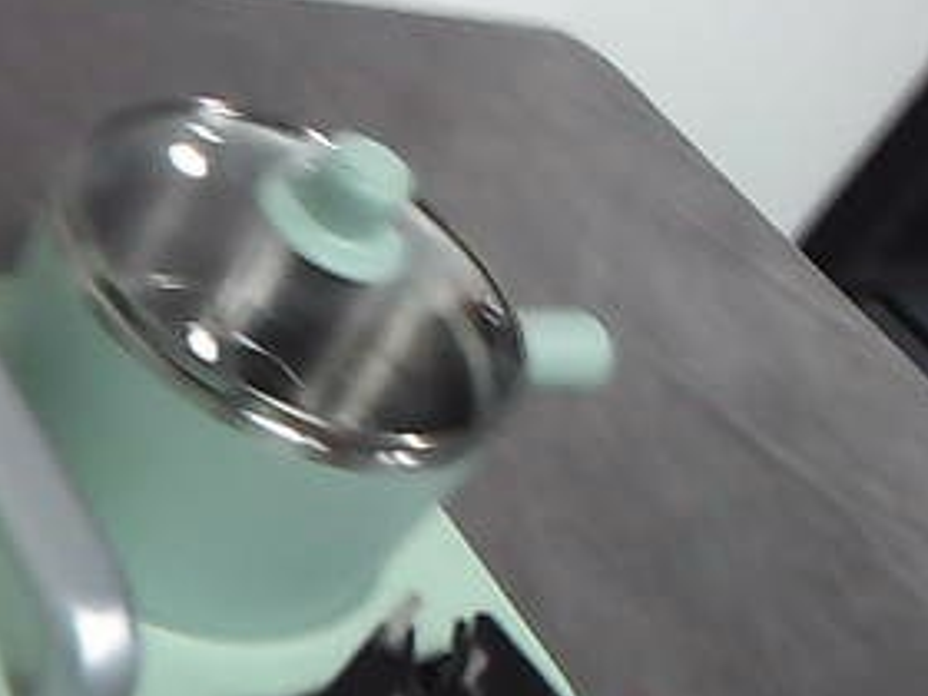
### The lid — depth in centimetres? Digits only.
46.7

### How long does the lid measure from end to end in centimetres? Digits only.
15.1

